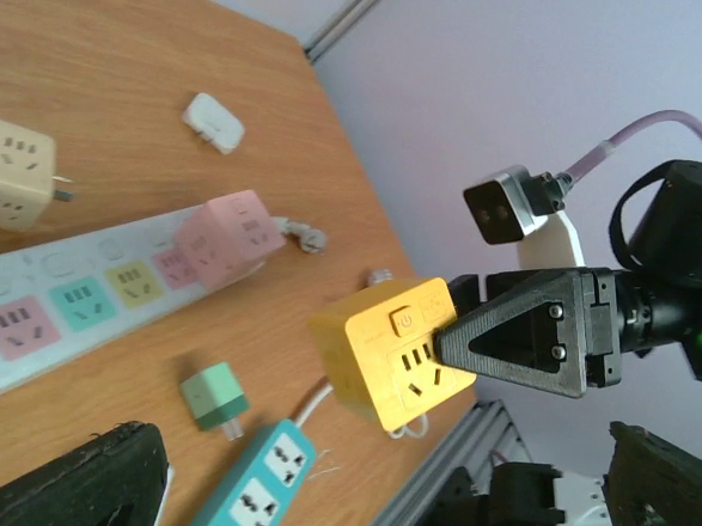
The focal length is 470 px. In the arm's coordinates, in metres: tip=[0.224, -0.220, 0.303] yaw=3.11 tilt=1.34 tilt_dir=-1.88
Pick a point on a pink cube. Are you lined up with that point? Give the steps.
Pink cube: at (230, 236)
Where the gripper would land if lowered vertically: left of the picture
Offset right in the picture ≈ 0.034 m
Offset up in the picture ≈ 0.242 m
Picture right, in the arm's axes = (cos(yaw), sin(yaw)) = (cos(3.11), sin(3.11)) = (-1.000, 0.032)
Picture up, in the arm's axes = (-sin(yaw), cos(yaw)) = (-0.032, -1.000)
Move = offset right * picture right + offset up * picture up = 0.034 * (-1.000, 0.032) + 0.242 * (-0.032, -1.000) = (-0.042, -0.241) m
Goal = tip + move = (0.224, -0.220) + (-0.042, -0.241) = (0.182, -0.461) m
Distance to move = sqrt((-0.042)^2 + (-0.241)^2) = 0.245 m
Lined up (within 0.02 m)? 0.245 >= 0.02, so no
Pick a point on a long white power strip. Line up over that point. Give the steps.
Long white power strip: at (78, 292)
Where the gripper would land if lowered vertically: left of the picture
Offset right in the picture ≈ -0.030 m (measured in the arm's xy plane; from this camera angle, the point appears right of the landing spot)
Offset up in the picture ≈ 0.173 m
Picture right, in the arm's axes = (cos(yaw), sin(yaw)) = (cos(3.11), sin(3.11)) = (-1.000, 0.032)
Picture up, in the arm's axes = (-sin(yaw), cos(yaw)) = (-0.032, -1.000)
Move = offset right * picture right + offset up * picture up = -0.030 * (-1.000, 0.032) + 0.173 * (-0.032, -1.000) = (0.024, -0.174) m
Goal = tip + move = (0.224, -0.220) + (0.024, -0.174) = (0.248, -0.394) m
Distance to move = sqrt(0.024^2 + (-0.174)^2) = 0.176 m
Already lined up (within 0.02 m)? 0.176 >= 0.02, so no
